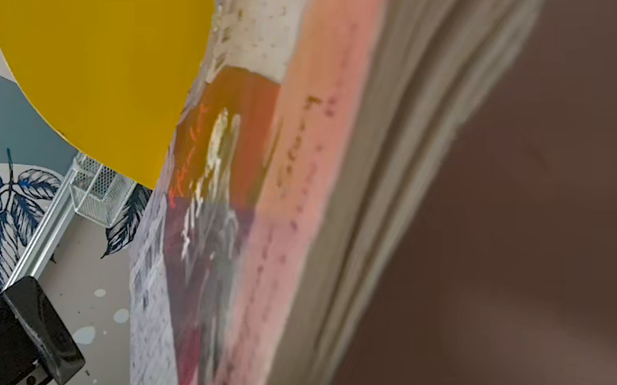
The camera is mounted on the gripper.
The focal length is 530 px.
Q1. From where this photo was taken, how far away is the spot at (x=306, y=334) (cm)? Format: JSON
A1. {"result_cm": 8.4}

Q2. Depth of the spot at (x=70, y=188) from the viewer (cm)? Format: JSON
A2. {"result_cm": 66.8}

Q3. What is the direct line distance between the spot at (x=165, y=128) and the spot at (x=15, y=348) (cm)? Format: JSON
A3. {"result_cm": 17.7}

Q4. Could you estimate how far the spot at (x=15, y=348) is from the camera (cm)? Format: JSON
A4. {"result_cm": 32.1}

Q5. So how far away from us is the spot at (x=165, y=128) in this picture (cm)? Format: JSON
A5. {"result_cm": 26.4}

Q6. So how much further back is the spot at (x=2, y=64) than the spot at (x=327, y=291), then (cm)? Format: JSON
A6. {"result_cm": 53.2}

